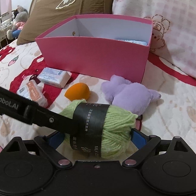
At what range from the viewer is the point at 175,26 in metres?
0.22

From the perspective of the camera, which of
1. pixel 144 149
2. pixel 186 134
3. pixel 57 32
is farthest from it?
pixel 57 32

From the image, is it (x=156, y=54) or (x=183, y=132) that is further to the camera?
(x=156, y=54)

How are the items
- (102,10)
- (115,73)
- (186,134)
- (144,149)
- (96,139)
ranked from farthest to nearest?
(102,10) → (115,73) → (186,134) → (96,139) → (144,149)

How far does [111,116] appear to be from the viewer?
12.1 centimetres

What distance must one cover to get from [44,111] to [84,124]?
4.5 cm

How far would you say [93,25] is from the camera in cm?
34.8

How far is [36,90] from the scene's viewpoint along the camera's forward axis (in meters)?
0.23

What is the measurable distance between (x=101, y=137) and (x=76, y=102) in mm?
53

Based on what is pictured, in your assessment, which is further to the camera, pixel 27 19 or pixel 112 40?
pixel 27 19

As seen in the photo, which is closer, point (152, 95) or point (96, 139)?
point (96, 139)

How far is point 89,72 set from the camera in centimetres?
26.7

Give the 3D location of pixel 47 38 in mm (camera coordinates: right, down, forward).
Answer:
(-119, -143, 223)

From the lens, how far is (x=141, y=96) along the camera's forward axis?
0.18 metres

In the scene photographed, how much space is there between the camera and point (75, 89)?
0.715 feet

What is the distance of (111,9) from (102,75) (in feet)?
1.05

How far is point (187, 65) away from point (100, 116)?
1.017 ft

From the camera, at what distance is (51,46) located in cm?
24.0

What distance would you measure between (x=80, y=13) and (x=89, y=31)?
3.45 inches

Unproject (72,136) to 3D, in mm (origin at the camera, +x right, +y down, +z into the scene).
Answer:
(-29, 44, 121)

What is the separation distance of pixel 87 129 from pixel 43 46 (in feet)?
0.83

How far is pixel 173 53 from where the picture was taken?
10.41 inches

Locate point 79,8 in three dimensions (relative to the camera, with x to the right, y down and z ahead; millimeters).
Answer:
(-72, -358, 338)
